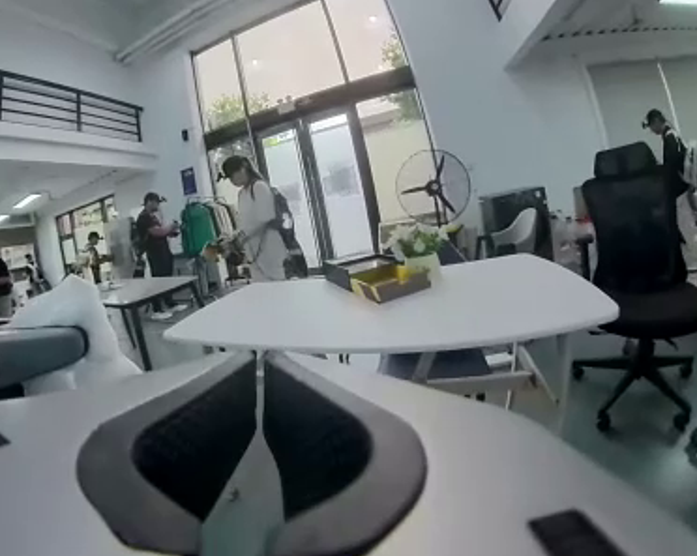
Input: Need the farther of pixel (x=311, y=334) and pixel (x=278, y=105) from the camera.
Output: Pixel (x=278, y=105)
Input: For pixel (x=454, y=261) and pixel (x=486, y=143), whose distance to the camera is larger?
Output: Pixel (x=486, y=143)
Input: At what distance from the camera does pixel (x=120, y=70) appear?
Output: 3.11 metres
